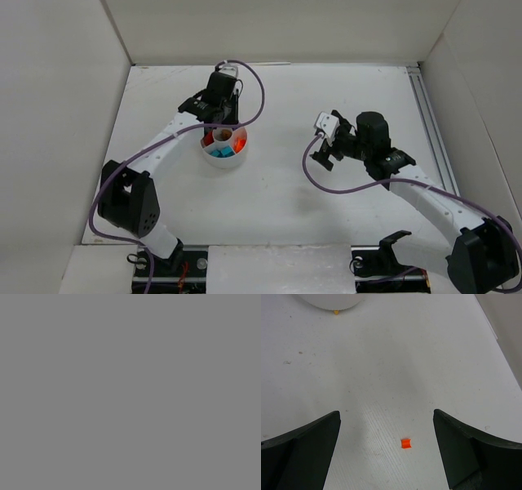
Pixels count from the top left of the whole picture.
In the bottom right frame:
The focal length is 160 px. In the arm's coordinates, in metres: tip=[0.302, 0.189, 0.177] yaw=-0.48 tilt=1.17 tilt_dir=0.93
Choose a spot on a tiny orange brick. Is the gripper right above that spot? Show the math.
Tiny orange brick: at (406, 443)
Where the gripper would land: (360, 425)
Error right in the picture ≈ 0.087 m
Error up in the picture ≈ -0.033 m
Picture right, in the arm's axes = (cos(yaw), sin(yaw)) = (cos(-0.48), sin(-0.48)) = (0.887, -0.462)
Picture up, in the arm's axes = (-sin(yaw), cos(yaw)) = (0.462, 0.887)
Move = error right × picture right + error up × picture up = 0.087 × (0.887, -0.462) + (-0.033) × (0.462, 0.887) = (0.062, -0.069) m
New position = tip + move = (0.302, 0.189) + (0.062, -0.069) = (0.364, 0.120) m
Length of the move = √(0.062² + (-0.069)²) = 0.093 m
Lined up (within 0.02 m)? 0.093 ≥ 0.02, so no
